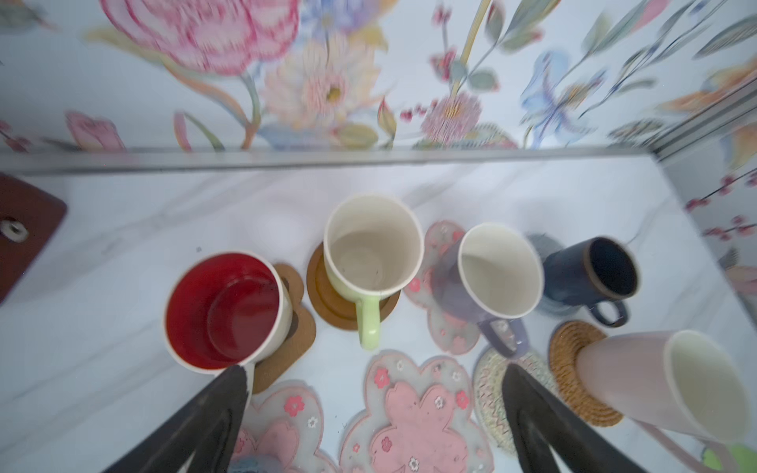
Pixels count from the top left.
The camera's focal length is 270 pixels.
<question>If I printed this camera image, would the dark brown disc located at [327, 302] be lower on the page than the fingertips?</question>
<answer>No.</answer>
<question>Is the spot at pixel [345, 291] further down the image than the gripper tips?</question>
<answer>No.</answer>
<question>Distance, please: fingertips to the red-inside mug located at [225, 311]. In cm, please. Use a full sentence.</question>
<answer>The separation between the fingertips and the red-inside mug located at [225, 311] measures 22.8 cm.</answer>
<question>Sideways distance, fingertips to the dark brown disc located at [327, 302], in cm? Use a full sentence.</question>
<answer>The lateral move that lines the hand up with the dark brown disc located at [327, 302] is 4.8 cm left.</answer>
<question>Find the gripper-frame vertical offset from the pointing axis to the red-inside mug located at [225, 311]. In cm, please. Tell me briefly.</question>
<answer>Shift 10.0 cm down.</answer>
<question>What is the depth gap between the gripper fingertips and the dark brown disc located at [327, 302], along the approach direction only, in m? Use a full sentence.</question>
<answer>Ignoring sideways offset, the dark brown disc located at [327, 302] is ahead of the fingertips along the gripper's axis by 0.165 m.</answer>
